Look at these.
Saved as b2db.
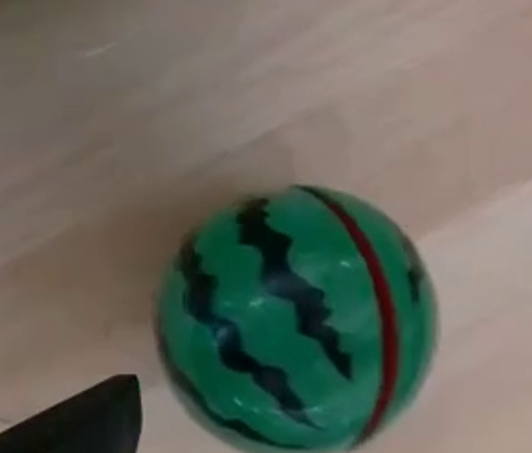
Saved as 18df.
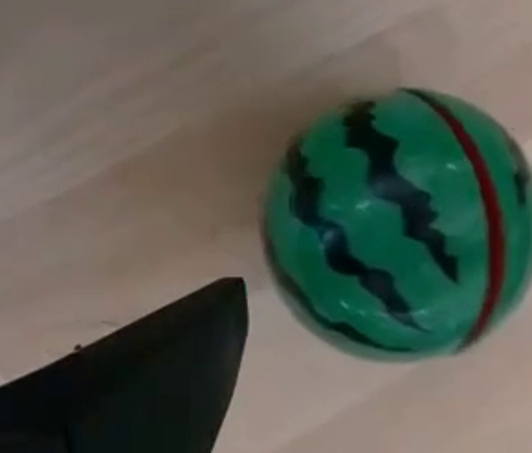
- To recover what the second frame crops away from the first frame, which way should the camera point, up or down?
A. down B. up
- B. up
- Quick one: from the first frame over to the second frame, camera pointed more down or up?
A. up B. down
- B. down
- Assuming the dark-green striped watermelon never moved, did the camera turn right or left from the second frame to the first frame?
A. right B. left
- A. right
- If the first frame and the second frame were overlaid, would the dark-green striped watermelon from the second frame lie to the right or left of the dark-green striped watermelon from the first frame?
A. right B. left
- A. right
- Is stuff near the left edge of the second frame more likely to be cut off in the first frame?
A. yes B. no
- A. yes
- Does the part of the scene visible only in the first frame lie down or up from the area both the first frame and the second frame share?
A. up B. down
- A. up
